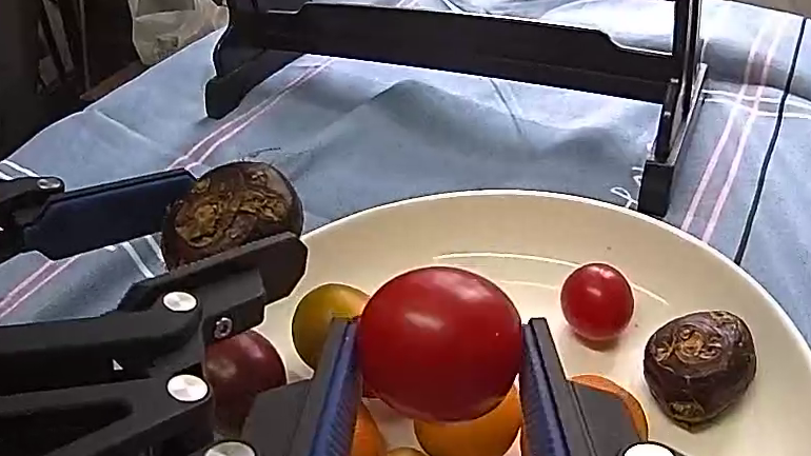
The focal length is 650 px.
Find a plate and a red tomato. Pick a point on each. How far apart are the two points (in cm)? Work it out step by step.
Plate: pixel (771, 449), depth ≈ 19.5 cm
Red tomato: pixel (439, 344), depth ≈ 10.6 cm
Offset in the image plane ≈ 13.7 cm
Depth offset = 19.5 − 10.6 = 8.9 cm
Distance = √(offset in the image plane² + depth offset²) = √(13.7² + 8.9²) = 16.3 cm
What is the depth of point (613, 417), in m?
0.090
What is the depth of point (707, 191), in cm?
34.7
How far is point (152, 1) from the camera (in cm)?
121.6
